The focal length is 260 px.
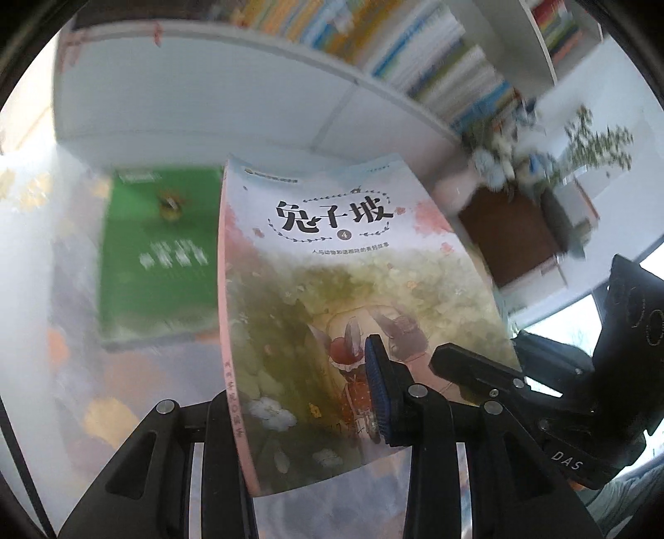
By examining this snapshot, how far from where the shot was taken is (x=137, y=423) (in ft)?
0.453

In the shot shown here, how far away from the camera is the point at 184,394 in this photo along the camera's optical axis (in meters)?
0.174

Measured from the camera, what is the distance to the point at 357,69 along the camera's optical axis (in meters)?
0.312

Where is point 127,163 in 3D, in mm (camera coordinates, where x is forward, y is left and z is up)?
(236, 271, 152)

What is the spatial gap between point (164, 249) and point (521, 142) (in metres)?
0.808

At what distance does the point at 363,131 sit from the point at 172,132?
0.356m

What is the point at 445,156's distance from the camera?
589 millimetres

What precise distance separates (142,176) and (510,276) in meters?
0.843

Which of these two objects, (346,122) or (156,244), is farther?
(346,122)

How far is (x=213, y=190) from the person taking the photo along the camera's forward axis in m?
0.290

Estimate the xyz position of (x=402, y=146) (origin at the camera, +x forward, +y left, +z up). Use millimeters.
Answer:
(522, -171, 304)

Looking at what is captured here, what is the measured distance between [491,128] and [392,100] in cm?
31.4

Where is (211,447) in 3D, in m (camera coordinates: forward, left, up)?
(0.053, 0.032, -0.047)

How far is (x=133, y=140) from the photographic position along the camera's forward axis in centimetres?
25.4

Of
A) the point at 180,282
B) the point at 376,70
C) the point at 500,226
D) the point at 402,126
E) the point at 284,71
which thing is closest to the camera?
the point at 180,282

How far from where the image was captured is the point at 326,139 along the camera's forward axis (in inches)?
17.50

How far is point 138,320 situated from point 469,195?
0.708 m

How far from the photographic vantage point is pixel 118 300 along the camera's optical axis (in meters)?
0.174

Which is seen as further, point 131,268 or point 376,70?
point 376,70

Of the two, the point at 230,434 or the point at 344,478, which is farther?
the point at 344,478

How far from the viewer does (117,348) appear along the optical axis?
15.7 cm

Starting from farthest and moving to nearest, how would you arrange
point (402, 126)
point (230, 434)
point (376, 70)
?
1. point (402, 126)
2. point (376, 70)
3. point (230, 434)

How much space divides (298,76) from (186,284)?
1.101 feet
